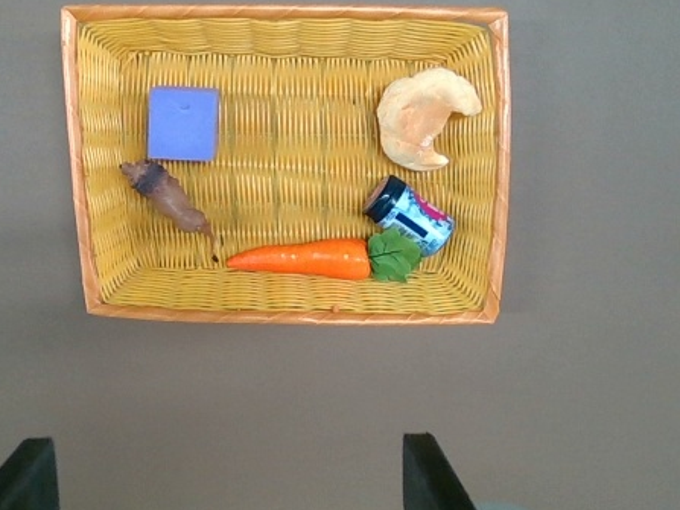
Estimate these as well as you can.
Determine the displacement, expressed in the gripper frame, that brings the fingertips to the yellow tray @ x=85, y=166. [centimetres] 15.4 centimeters left, 7.3 centimeters up and 38.4 centimeters forward in the hand's frame.
